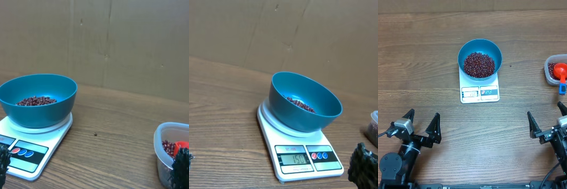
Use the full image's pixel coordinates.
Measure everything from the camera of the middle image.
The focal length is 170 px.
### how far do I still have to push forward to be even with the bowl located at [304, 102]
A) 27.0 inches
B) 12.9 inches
B

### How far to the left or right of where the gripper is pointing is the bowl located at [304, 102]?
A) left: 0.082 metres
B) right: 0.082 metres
B

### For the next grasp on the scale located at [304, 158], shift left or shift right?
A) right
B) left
A

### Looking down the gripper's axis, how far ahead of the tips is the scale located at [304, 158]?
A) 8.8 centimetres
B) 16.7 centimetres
B

